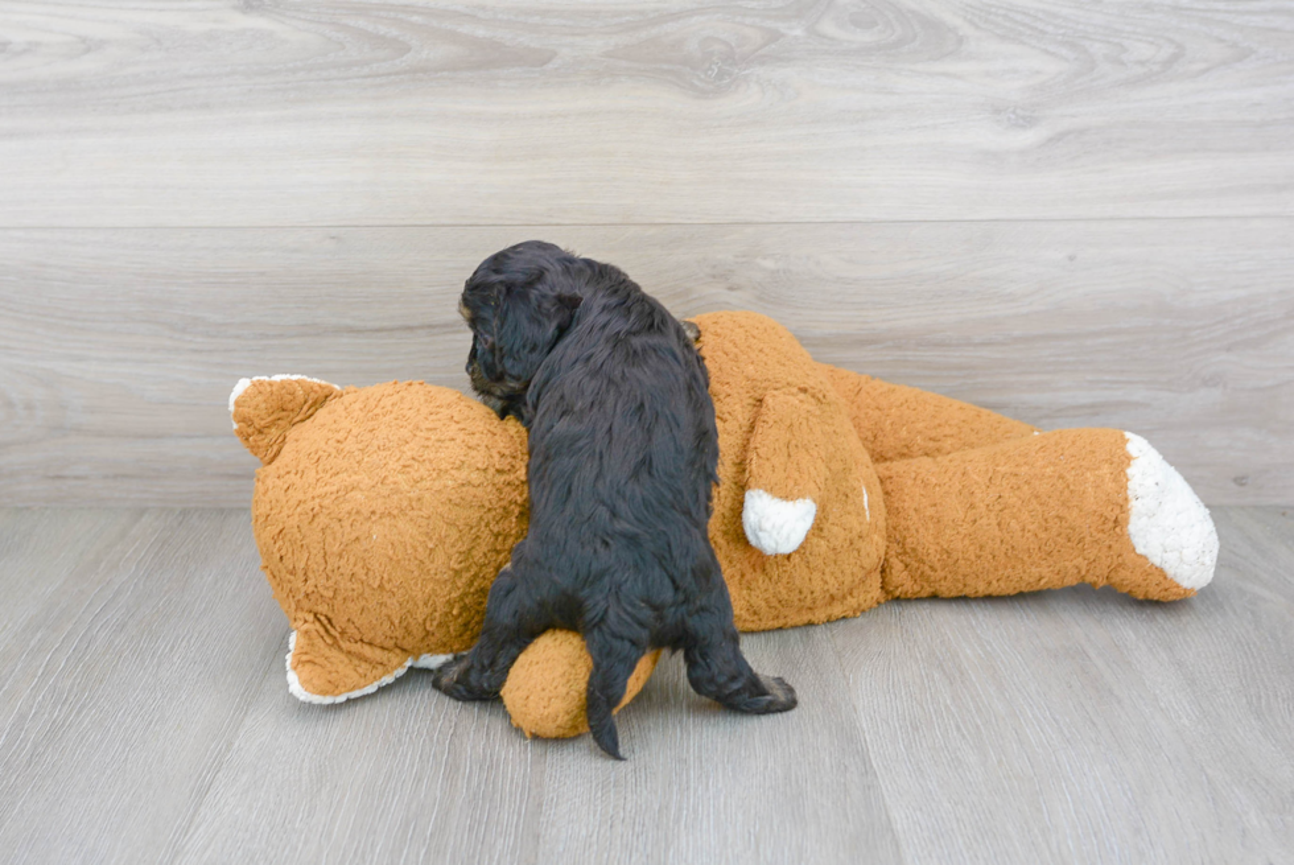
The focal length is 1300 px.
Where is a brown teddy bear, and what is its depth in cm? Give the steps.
Pixel: (778, 518)
Endpoints: (256, 531), (1194, 498)
Size in the image = sqrt((1194 - 256)^2 + (531 - 498)^2) = 939 px
Actual size ≈ 59.5 cm
Depth = focal length * actual size / size in the image = 1300 * 59.5 / 939 = 82.4 cm
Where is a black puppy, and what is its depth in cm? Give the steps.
Pixel: (604, 484)
Endpoints: (552, 246), (615, 753)
Size in the image = sqrt((615 - 552)^2 + (753 - 246)^2) = 511 px
Actual size ≈ 29.1 cm
Depth = focal length * actual size / size in the image = 1300 * 29.1 / 511 = 74.0 cm
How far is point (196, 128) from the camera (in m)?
0.938
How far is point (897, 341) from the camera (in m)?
0.988
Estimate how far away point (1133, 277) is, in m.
0.971
